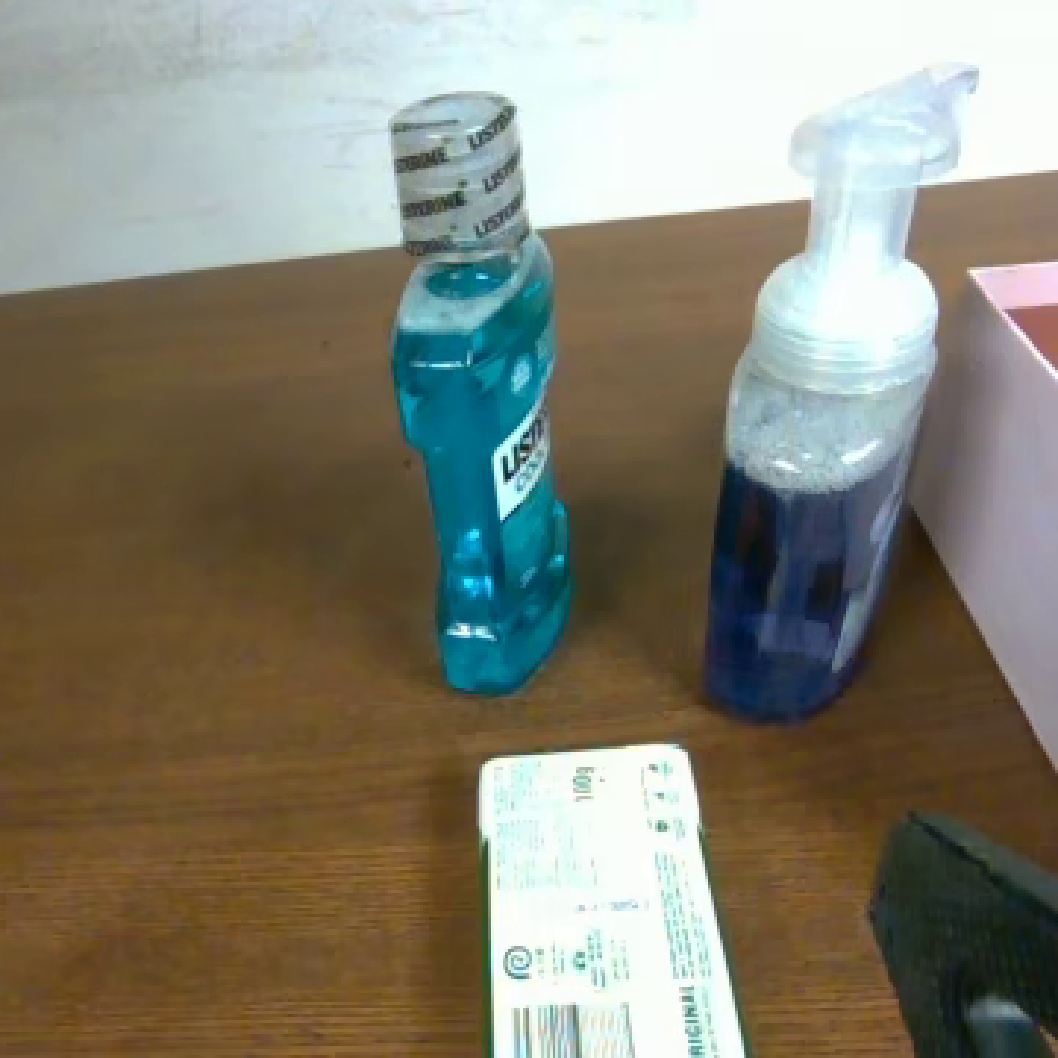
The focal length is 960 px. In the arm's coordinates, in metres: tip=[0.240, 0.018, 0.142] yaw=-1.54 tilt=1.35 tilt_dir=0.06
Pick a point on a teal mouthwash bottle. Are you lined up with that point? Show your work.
Teal mouthwash bottle: pixel (471, 351)
Going straight down, the gripper lands: below the image
Gap right in the image ~ 0.007 m
Gap up in the image ~ 0.160 m
Image right, in the arm's axes = (cos(yaw), sin(yaw)) = (cos(-1.54), sin(-1.54)) = (0.031, -1.000)
Image up, in the arm's axes = (-sin(yaw), cos(yaw)) = (1.000, 0.031)
Move = gap right * image right + gap up * image up = 0.007 * (0.031, -1.000) + 0.160 * (1.000, 0.031) = (0.160, -0.002) m
Goal = tip + move = (0.240, 0.018) + (0.160, -0.002) = (0.400, 0.016) m
Distance to move = sqrt(0.160**2 + (-0.002)**2) = 0.160 m
Lined up (within 0.02 m)? 0.160 >= 0.02, so no
